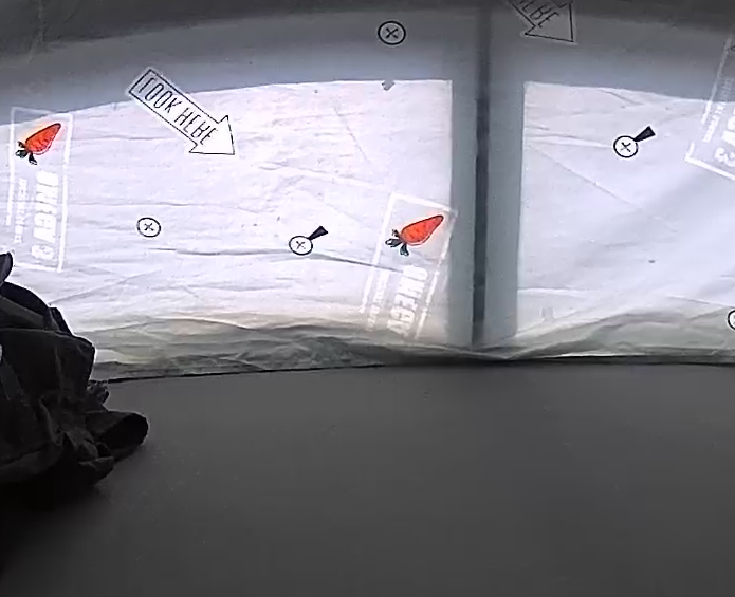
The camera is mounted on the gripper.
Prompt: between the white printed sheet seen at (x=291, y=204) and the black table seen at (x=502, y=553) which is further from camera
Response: white printed sheet

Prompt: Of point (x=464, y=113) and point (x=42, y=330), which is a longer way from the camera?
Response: point (x=464, y=113)

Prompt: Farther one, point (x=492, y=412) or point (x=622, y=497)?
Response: point (x=492, y=412)

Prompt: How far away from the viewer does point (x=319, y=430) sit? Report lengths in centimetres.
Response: 81.1

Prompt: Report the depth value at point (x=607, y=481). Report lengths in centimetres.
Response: 69.3

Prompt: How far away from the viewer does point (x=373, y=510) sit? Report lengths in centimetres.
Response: 65.9

